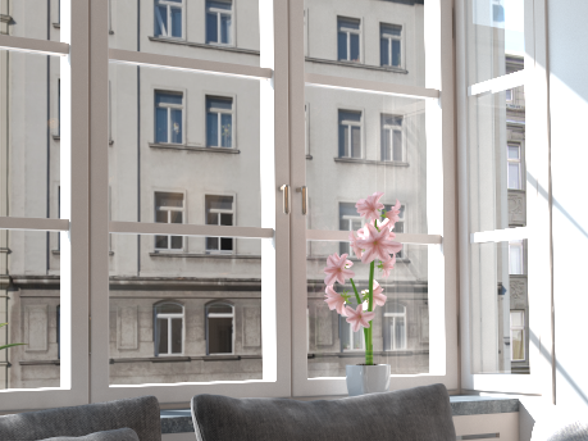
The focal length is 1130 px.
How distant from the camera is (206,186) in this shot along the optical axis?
2110 inches

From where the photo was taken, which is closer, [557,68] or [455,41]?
[557,68]

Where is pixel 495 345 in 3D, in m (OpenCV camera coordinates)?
(5.48, 3.40, 30.55)

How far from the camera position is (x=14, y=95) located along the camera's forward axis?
176 feet

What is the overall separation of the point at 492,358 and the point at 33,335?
28.0 m

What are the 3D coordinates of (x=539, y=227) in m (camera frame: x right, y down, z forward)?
(0.81, 0.02, 3.71)

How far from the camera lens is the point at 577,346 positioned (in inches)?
140

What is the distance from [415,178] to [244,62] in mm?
9800

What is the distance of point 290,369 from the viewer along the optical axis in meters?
3.72

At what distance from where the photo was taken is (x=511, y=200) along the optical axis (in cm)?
5645

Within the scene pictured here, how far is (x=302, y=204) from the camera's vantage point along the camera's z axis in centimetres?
374

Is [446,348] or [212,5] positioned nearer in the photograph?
[446,348]

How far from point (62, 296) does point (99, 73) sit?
32.2 meters

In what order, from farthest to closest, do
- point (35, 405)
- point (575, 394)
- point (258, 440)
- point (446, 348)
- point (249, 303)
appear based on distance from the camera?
point (249, 303)
point (446, 348)
point (575, 394)
point (35, 405)
point (258, 440)

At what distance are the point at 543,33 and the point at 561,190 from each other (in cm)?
53

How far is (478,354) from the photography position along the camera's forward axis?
16965 mm

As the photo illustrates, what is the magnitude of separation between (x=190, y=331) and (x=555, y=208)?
49651mm

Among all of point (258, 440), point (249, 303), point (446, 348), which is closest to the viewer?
point (258, 440)

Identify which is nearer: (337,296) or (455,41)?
(337,296)

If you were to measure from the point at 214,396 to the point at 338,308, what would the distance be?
849 mm

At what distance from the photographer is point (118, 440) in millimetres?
2663

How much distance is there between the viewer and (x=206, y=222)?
53.4 m

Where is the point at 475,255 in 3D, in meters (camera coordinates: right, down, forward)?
(2.78, 0.54, 17.22)
